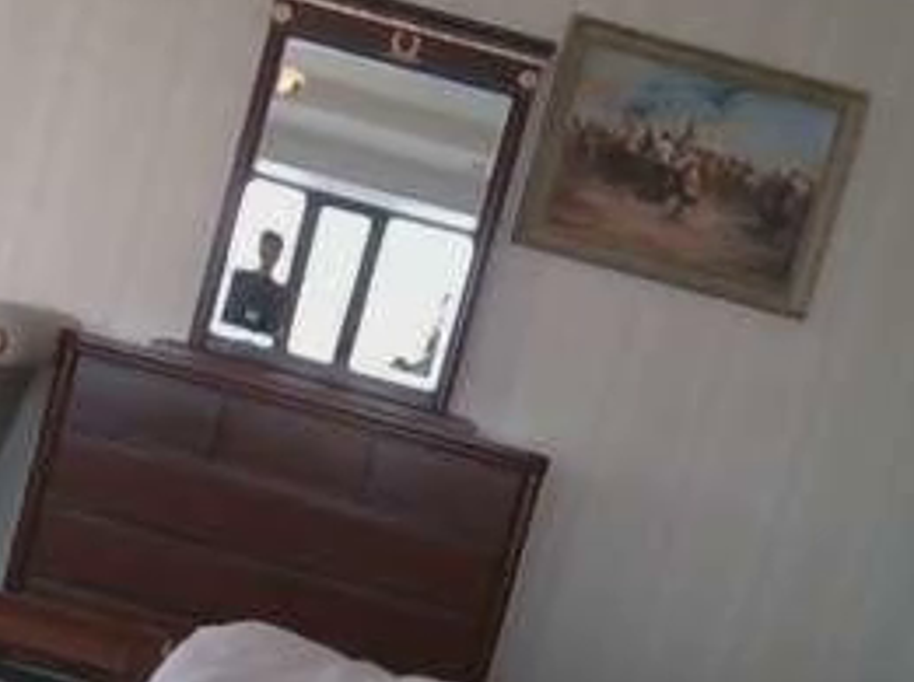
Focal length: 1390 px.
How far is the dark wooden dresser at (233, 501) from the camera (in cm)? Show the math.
True size ≈ 114.7 cm
Edge pixels: (39, 453), (518, 573)
Apparent size = √((518 - 39)² + (573 - 453)²) = 494 px
Distance = focal length × true size / apparent size = 1390 × 114.7 / 494 = 322.7 cm
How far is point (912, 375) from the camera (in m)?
3.69
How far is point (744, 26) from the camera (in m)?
3.60
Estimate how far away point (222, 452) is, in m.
3.21
